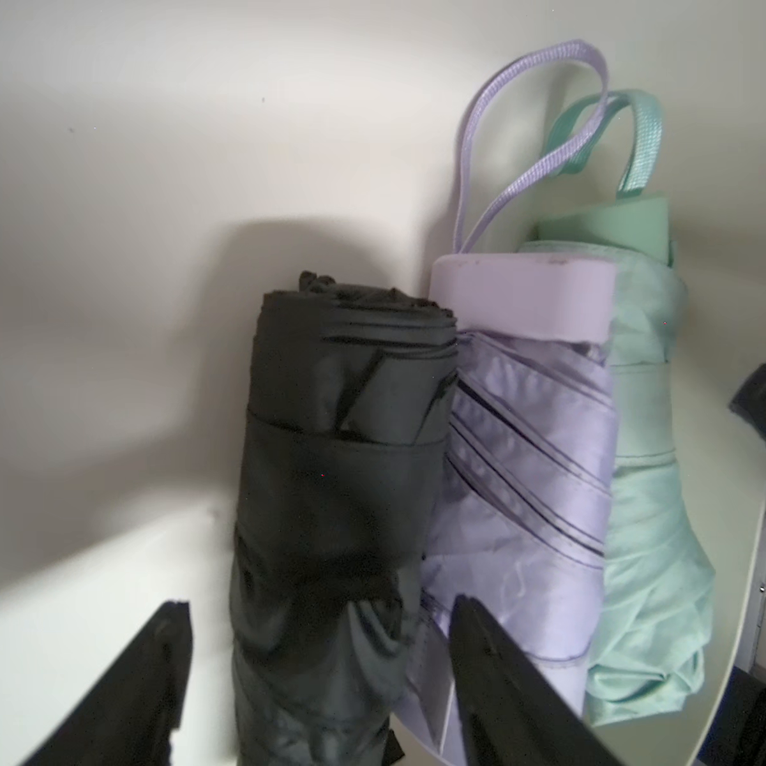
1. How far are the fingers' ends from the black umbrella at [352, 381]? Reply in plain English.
The gap between the jaw tips and the black umbrella at [352, 381] is about 50 mm.
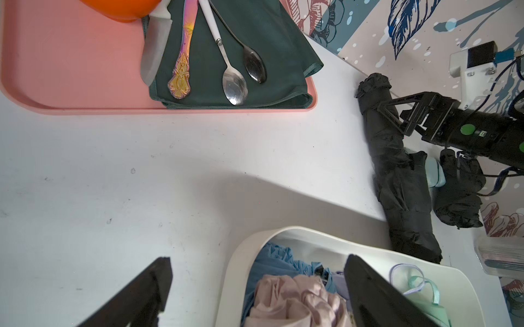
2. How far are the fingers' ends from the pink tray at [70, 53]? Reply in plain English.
The gap between the jaw tips and the pink tray at [70, 53] is about 271 mm.
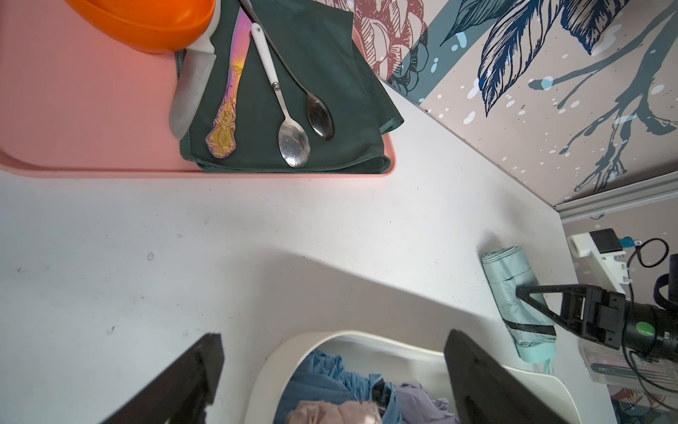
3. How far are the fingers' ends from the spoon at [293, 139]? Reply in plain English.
The gap between the jaw tips and the spoon at [293, 139] is about 213 mm.
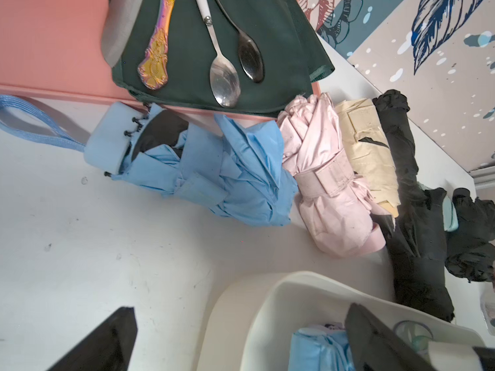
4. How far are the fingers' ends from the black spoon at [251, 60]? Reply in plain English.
The gap between the jaw tips and the black spoon at [251, 60] is about 265 mm.
